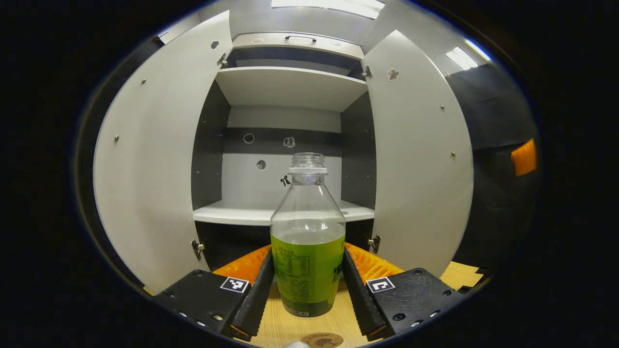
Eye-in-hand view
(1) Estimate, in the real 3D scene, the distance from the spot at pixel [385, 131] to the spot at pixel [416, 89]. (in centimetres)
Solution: Best guess: 15.0 centimetres.
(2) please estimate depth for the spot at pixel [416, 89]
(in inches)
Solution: Approximately 8.1 inches.
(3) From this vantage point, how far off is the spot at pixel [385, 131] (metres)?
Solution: 0.333 metres from the camera.
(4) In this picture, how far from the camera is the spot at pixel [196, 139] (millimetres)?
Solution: I'd estimate 286 millimetres.
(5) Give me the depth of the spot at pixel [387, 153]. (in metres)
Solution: 0.333 metres or so.
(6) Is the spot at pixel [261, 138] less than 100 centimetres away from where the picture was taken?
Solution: yes
